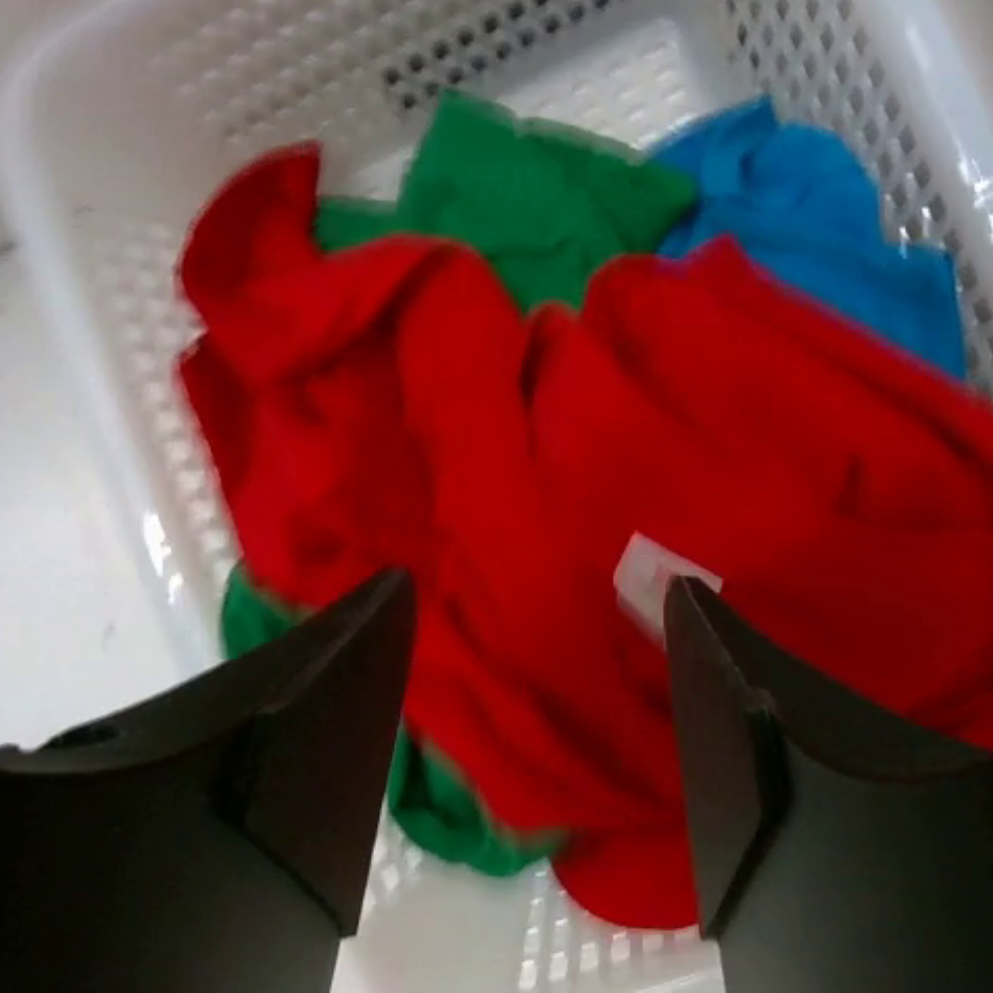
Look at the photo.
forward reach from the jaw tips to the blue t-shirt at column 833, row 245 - 139 millimetres
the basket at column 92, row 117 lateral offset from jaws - Left: 159 millimetres
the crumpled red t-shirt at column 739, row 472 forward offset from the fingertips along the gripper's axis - 58 millimetres
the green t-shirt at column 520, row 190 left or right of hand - Left
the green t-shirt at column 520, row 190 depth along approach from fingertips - 170 millimetres
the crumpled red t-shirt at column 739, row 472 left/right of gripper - Right
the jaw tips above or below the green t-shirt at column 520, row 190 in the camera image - Below
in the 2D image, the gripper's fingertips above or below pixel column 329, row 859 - Above
